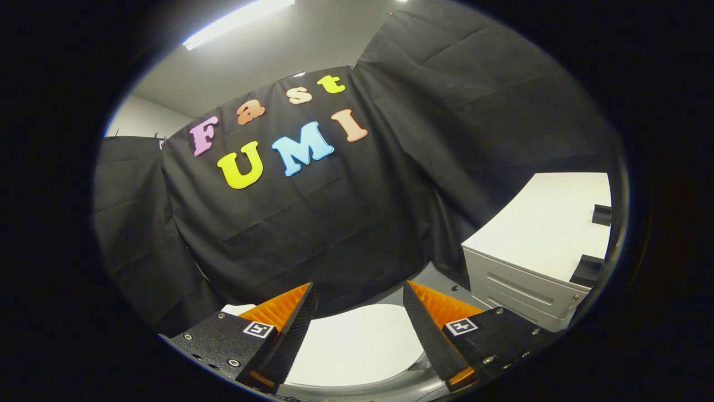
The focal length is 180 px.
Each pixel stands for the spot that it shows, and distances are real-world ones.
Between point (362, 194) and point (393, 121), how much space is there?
62.9 cm

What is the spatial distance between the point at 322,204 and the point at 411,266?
2.795 ft

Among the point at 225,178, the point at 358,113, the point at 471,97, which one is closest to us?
the point at 471,97

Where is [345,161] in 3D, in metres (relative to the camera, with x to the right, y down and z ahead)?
(-0.119, -0.379, 1.232)

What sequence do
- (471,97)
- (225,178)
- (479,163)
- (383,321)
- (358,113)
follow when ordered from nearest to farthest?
(383,321), (471,97), (479,163), (225,178), (358,113)

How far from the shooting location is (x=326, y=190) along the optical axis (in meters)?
1.18

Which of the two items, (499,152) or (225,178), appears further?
(225,178)

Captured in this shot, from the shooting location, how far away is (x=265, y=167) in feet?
3.59

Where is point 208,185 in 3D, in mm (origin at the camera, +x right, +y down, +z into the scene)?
(-1066, -183, 935)

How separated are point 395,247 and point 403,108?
44.30 inches

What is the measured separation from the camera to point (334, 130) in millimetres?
1224

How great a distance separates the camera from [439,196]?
1.11 metres

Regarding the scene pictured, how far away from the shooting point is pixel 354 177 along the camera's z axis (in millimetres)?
1240

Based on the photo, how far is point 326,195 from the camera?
1.18m

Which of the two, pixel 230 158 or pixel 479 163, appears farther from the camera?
pixel 230 158

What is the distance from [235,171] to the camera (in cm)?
102.5

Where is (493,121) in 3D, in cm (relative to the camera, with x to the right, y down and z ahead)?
(60.9, -45.8, 58.6)

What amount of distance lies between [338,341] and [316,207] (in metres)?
0.91

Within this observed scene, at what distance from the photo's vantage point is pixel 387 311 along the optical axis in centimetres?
46.7

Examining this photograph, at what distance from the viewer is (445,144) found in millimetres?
916

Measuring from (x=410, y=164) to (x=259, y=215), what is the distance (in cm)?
109.7

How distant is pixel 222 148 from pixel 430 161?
1.46 m

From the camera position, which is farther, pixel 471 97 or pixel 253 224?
pixel 253 224
